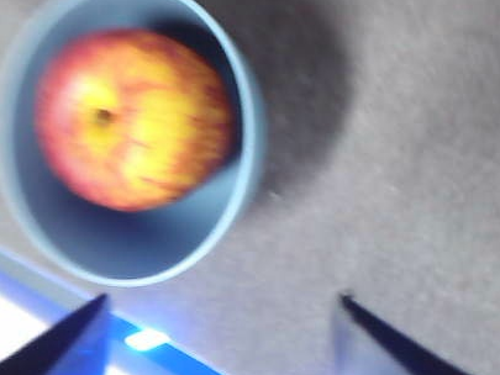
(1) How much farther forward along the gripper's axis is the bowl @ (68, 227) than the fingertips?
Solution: Roughly 10.9 centimeters ahead of the tips.
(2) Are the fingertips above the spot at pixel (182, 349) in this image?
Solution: Yes.
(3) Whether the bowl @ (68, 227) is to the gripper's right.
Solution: no
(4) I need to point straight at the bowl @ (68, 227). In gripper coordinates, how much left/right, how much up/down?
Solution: The gripper should go 6.9 centimeters to the left and 2.7 centimeters down.
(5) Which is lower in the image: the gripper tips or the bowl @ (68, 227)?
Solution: The gripper tips are lower in the image.
